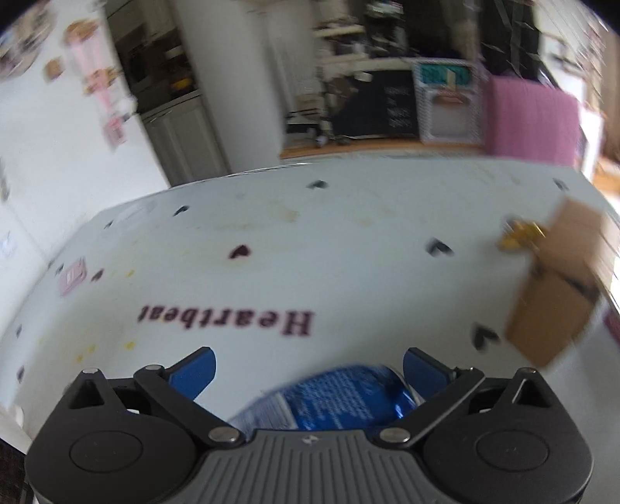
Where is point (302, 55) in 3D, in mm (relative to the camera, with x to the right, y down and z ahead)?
(-52, -1752, 1719)

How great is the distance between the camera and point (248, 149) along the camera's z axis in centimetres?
194.8

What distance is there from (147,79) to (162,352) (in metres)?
2.935

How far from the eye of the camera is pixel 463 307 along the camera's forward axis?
0.759 ft

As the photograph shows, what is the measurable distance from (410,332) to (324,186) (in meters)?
0.283

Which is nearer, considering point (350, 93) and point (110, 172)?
point (110, 172)

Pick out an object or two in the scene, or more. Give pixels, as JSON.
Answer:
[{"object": "blue can", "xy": [341, 396]}]

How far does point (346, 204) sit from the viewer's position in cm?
38.2

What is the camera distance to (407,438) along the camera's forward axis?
0.186 ft

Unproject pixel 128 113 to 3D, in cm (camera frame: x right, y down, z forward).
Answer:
(-63.0, -59.6, 73.8)

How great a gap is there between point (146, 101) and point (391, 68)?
2.155m

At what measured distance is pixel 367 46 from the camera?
4.501 feet

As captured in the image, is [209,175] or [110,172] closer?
[110,172]

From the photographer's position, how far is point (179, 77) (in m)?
1.648

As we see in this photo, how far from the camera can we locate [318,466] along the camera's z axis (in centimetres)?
5.3

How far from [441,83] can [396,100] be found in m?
0.337

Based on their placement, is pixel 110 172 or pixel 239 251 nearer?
pixel 239 251

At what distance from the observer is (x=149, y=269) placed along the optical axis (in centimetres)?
37.9
